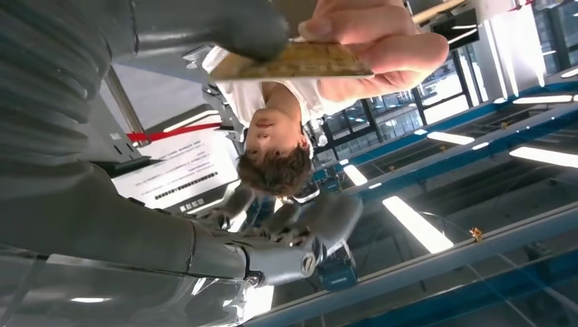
the surface at (458, 18) depth:
2.37 m
estimated depth of the surface at (394, 285):
2.20 m
distance camera to the surface at (407, 281):
2.19 m
